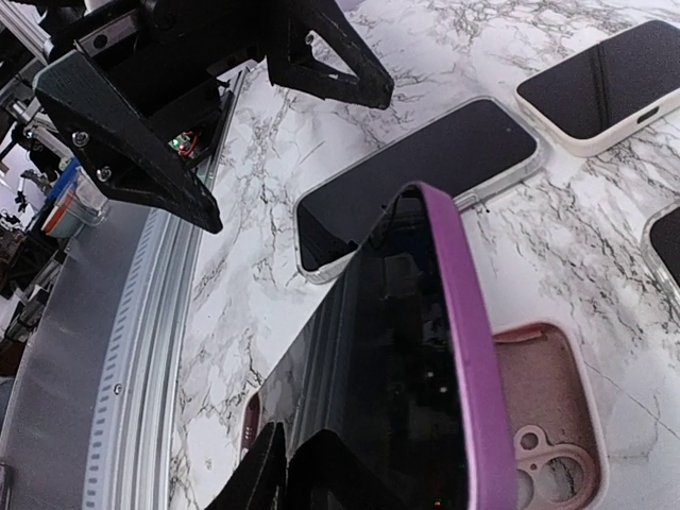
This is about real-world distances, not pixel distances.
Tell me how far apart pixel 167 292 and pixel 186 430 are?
0.14 m

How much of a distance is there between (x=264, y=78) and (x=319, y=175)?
13.74 inches

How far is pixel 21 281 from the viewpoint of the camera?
2.20m

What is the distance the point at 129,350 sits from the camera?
0.930 feet

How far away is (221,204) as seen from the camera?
0.33m

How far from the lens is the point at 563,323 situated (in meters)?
0.12

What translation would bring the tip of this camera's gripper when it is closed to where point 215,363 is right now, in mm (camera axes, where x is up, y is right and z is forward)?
(-17, -73, 119)

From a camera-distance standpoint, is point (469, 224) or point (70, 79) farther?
point (469, 224)

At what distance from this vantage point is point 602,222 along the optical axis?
0.13 metres

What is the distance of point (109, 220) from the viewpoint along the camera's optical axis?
1.862 ft

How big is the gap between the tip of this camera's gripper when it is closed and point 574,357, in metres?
0.09

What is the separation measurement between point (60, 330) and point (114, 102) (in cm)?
50.6

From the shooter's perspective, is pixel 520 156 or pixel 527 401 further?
pixel 520 156

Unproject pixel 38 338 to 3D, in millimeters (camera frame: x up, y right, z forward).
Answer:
(-152, -519, 493)

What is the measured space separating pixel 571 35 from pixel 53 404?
63.9cm

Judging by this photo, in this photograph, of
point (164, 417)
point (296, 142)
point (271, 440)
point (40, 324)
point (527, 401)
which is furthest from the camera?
point (40, 324)

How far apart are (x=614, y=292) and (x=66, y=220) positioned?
86.4 centimetres

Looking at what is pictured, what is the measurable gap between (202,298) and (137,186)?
0.502 ft

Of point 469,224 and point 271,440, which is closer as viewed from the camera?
point 271,440

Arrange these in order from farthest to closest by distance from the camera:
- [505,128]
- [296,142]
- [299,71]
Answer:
[296,142] → [505,128] → [299,71]

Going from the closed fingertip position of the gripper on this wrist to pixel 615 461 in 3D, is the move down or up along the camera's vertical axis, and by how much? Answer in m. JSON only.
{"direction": "down", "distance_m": 0.018}

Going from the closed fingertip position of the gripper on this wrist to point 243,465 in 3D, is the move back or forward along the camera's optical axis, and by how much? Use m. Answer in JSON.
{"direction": "back", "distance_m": 0.024}

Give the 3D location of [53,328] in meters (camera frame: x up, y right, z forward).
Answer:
(-0.121, -0.442, 0.458)

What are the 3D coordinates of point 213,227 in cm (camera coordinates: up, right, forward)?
(0.7, -3.4, 10.1)

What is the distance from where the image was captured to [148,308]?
0.996ft

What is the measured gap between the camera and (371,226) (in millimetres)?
195

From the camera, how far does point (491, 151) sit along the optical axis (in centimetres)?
17.7
